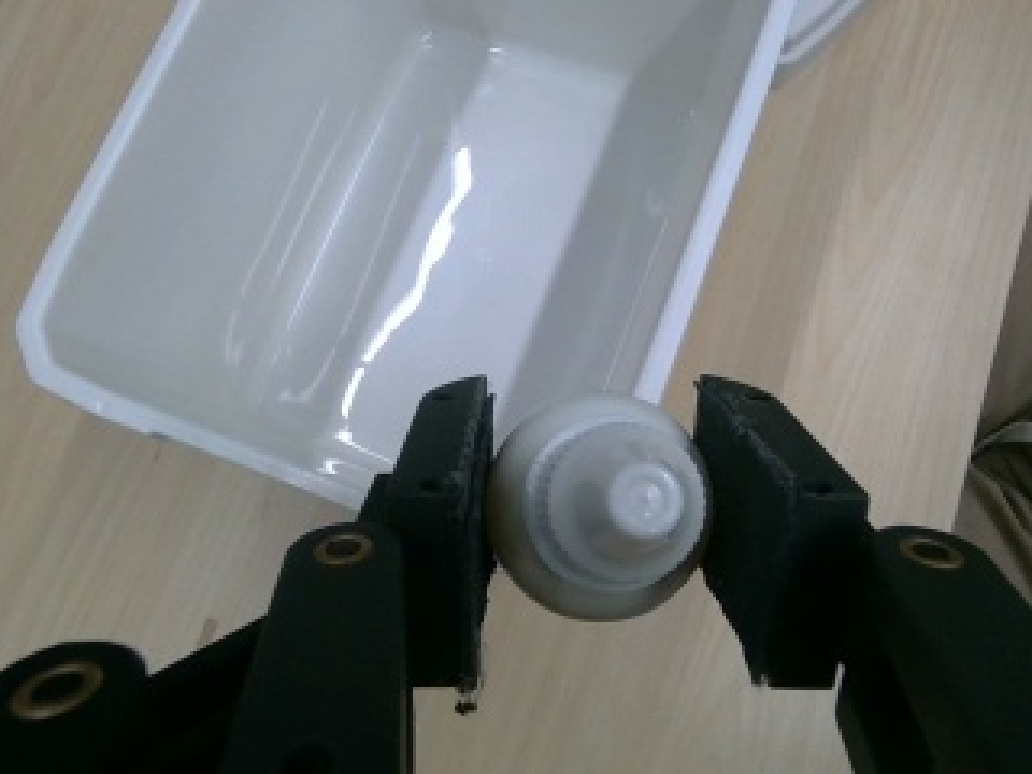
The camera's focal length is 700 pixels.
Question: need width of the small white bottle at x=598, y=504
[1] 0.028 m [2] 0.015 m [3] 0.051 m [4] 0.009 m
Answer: [1]

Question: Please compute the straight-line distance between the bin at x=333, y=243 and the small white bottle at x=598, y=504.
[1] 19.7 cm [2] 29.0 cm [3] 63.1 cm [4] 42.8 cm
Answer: [2]

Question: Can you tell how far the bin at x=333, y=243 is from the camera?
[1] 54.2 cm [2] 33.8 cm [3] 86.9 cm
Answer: [2]

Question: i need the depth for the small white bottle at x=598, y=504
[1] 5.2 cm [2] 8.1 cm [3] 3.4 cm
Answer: [2]

